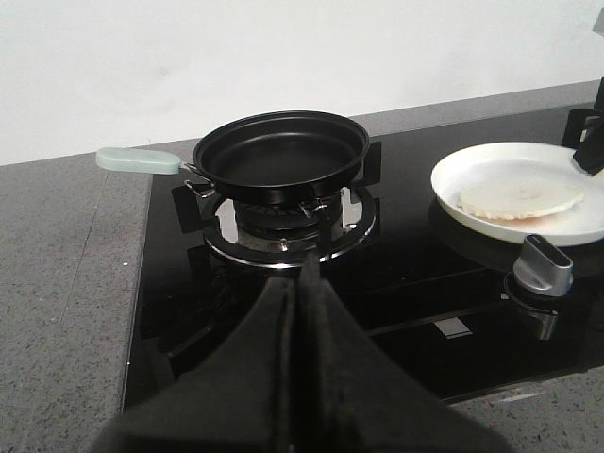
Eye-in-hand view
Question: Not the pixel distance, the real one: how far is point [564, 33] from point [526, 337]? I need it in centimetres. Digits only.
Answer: 63.1

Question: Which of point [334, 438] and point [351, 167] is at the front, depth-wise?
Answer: point [334, 438]

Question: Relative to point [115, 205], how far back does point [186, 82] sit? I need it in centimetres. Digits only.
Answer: 11.5

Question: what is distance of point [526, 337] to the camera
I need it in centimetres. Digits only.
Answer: 33.0

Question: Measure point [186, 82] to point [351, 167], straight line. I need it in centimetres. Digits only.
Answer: 36.7

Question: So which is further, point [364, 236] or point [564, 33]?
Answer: point [564, 33]

